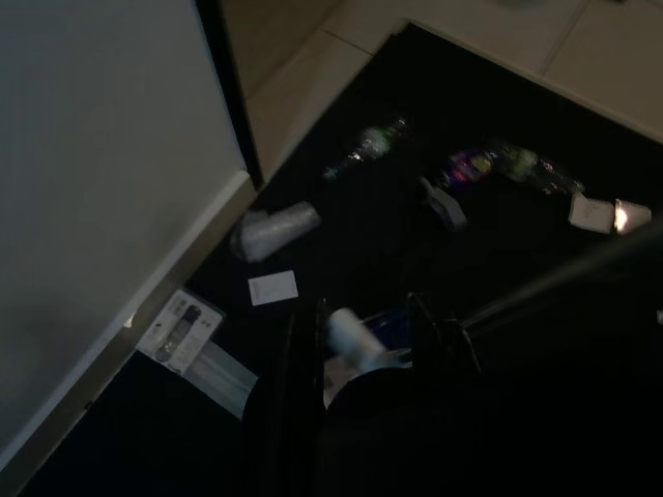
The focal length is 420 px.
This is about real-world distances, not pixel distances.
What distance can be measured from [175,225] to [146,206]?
0.301 ft

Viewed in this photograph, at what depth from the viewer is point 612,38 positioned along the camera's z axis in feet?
3.294

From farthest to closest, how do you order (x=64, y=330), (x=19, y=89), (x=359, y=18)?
1. (x=359, y=18)
2. (x=64, y=330)
3. (x=19, y=89)

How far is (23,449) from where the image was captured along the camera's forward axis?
1.997 ft

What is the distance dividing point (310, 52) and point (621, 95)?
70.9cm

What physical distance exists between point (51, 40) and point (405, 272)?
60.7 cm

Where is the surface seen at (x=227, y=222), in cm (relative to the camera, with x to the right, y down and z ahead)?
(-19.3, -5.1, 78.4)

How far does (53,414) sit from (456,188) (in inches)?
30.40

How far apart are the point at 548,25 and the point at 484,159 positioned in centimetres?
48.6

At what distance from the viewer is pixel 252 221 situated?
768mm

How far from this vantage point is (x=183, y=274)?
0.744 m

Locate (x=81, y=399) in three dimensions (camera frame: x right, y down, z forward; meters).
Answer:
(-0.395, 0.235, 0.668)

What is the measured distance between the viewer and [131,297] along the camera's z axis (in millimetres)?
660

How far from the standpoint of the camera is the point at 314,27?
3.302 feet

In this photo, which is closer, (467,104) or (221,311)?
(221,311)

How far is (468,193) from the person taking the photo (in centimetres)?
83.9

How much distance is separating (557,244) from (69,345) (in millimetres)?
835

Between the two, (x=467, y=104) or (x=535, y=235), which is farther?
(x=467, y=104)

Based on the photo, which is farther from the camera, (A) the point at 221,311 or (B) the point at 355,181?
(B) the point at 355,181

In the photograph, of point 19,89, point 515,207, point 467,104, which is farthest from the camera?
point 467,104

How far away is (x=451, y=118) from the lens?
2.976ft

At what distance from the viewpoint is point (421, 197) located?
83.2 cm

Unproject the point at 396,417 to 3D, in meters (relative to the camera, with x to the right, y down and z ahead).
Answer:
(0.011, 0.029, 0.073)
